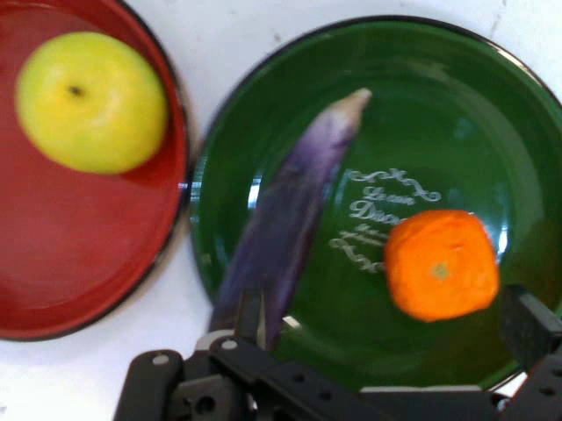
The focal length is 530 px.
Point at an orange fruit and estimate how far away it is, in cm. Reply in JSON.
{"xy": [441, 266], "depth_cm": 27.2}
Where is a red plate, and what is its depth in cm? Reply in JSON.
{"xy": [80, 254], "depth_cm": 37.5}
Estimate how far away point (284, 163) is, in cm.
30.4
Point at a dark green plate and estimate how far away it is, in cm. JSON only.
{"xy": [492, 97], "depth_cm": 30.7}
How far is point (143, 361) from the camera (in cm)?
12.1
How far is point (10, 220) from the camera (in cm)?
39.0
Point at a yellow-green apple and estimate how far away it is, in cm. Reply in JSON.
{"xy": [90, 100], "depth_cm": 30.3}
